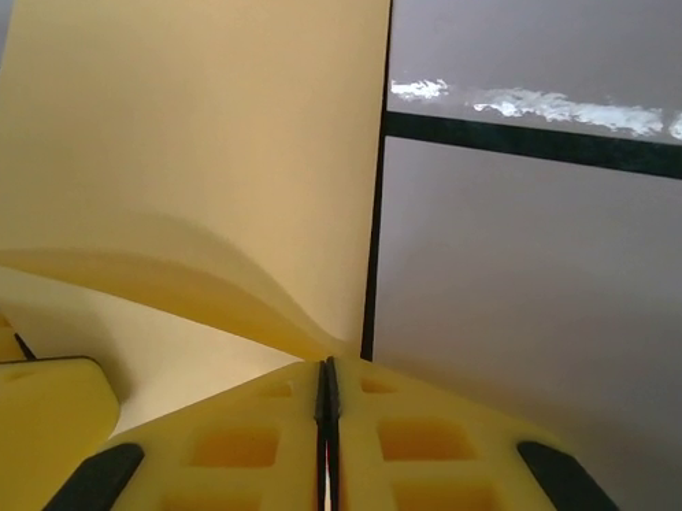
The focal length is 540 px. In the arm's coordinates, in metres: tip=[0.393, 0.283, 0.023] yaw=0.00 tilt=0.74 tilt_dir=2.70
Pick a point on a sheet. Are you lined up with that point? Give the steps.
Sheet: at (195, 59)
Going straight down, the gripper lands at: (360, 366)
Offset right in the image ≈ -0.035 m
Offset up in the image ≈ 0.058 m
Image right, in the arm's axes = (cos(yaw), sin(yaw)) = (cos(0.00), sin(0.00)) = (1.000, 0.000)
Image up, in the arm's axes = (-sin(yaw), cos(yaw)) = (0.000, 1.000)
Move = offset right × image right + offset up × image up = -0.035 × (1.000, 0.000) + 0.058 × (0.000, 1.000) = (-0.035, 0.058) m
New position = tip + move = (0.393, 0.283) + (-0.035, 0.058) = (0.358, 0.341) m
Length of the move = √((-0.035)² + 0.058²) = 0.068 m
Lined up (within 0.02 m)? 0.068 ≥ 0.02, so no
